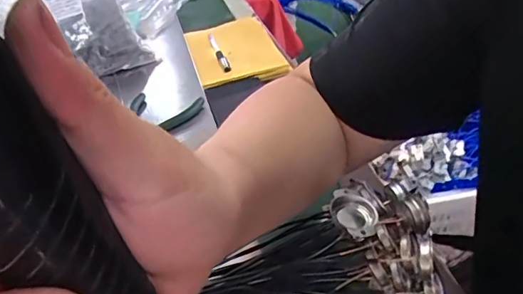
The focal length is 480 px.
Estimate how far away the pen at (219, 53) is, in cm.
72.4
